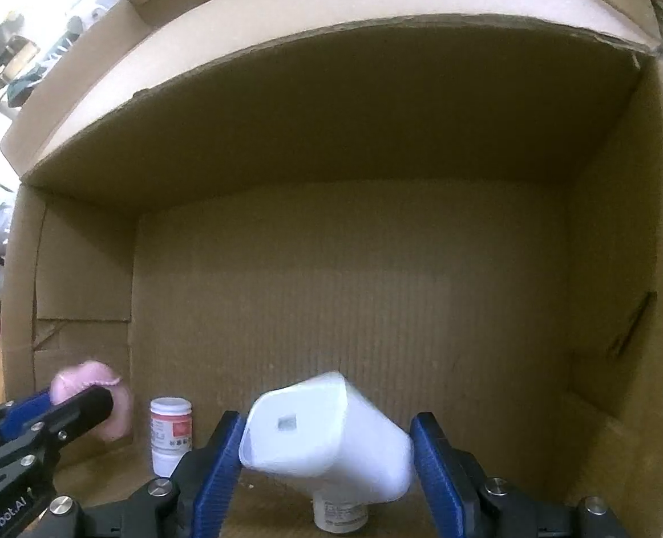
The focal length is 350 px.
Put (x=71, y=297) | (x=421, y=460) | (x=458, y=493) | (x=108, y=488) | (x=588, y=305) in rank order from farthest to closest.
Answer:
1. (x=71, y=297)
2. (x=108, y=488)
3. (x=588, y=305)
4. (x=421, y=460)
5. (x=458, y=493)

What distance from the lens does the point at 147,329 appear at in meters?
0.217

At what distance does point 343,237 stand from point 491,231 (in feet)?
0.237

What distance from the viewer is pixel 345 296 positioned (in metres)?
0.172

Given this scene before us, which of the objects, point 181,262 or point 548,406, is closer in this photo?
point 548,406

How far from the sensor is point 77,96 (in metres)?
0.174

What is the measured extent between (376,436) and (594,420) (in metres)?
0.085

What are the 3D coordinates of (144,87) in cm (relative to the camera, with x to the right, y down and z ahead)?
(-6.5, -6.9, 10.2)

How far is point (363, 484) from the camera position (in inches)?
3.41

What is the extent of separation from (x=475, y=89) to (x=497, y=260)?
0.278ft

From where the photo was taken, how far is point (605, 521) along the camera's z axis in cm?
4.4

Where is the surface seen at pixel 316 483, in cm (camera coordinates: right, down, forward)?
(-0.4, 6.2, 8.9)

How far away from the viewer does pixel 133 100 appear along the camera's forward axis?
3.98 inches

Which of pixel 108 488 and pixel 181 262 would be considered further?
pixel 181 262

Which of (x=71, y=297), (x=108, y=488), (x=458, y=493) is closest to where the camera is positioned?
(x=458, y=493)

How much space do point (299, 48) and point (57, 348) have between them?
207 millimetres

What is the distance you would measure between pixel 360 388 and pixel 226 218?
0.125 meters

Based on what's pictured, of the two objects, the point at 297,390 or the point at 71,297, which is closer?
the point at 297,390

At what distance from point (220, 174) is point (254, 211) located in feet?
0.109

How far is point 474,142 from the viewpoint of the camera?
12.3 centimetres

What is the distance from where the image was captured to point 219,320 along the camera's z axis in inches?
7.71

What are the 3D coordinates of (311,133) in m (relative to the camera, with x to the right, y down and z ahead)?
(-0.008, -0.054, 0.131)

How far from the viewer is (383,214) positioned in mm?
172
